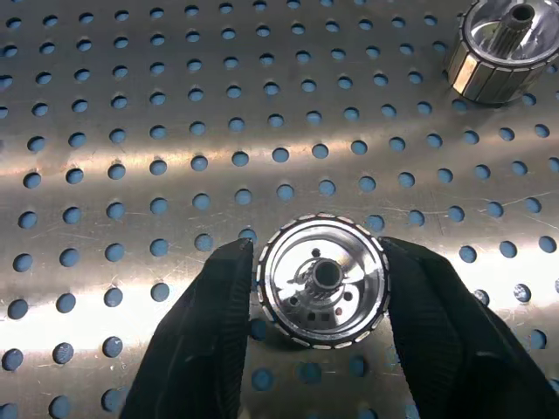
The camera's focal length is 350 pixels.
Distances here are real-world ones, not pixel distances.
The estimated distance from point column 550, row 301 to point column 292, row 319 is 117 mm.
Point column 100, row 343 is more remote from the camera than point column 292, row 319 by 34 mm.
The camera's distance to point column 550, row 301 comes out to 142 mm.
